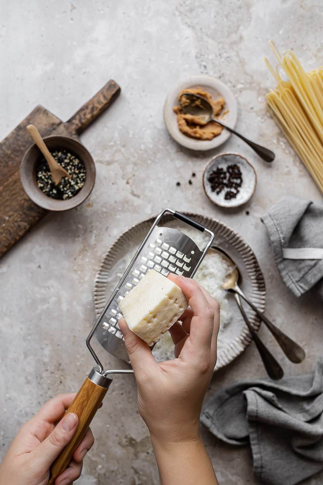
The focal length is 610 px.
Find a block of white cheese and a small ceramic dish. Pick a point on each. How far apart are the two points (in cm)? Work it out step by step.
Block of white cheese: pixel (153, 306), depth ≈ 63.4 cm
Small ceramic dish: pixel (215, 93), depth ≈ 87.3 cm
Offset in the image plane ≈ 29.4 cm
Depth offset = 87.3 - 63.4 = 23.9 cm
Total distance = √(offset in the image plane² + depth offset²) = √(29.4² + 23.9²) = 37.9 cm
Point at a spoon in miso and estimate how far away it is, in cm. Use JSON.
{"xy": [208, 116], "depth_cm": 86.8}
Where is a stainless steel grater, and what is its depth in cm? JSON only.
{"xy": [145, 259], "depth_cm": 72.0}
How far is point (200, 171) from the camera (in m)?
0.88
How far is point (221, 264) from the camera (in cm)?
84.4
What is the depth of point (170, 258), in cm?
71.2
